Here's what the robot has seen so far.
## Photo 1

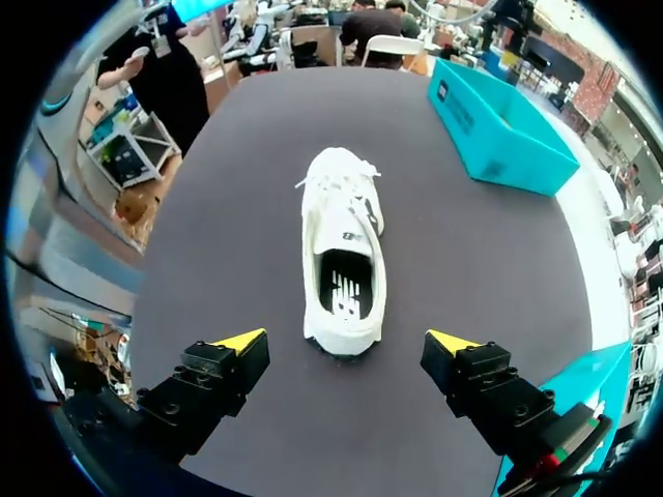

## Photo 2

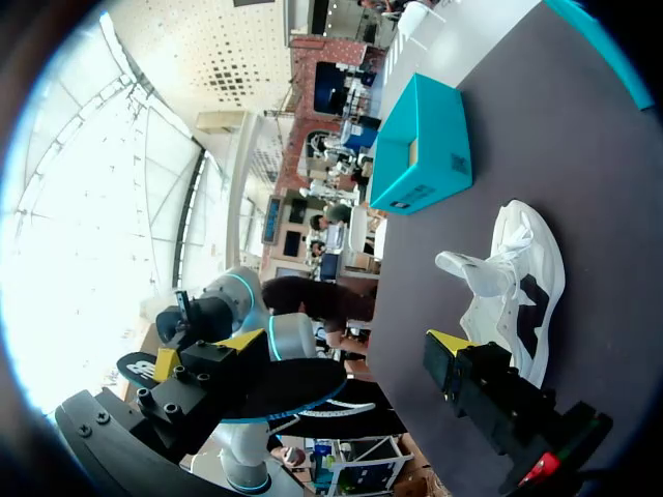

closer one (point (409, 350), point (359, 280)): point (409, 350)
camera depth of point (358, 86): 4.95 meters
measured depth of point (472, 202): 0.39 meters
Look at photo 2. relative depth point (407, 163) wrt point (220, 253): -5.96 meters
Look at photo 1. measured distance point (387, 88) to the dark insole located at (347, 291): 0.61 meters
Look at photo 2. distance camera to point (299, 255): 7.00 meters
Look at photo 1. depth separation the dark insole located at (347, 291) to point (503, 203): 0.11 meters
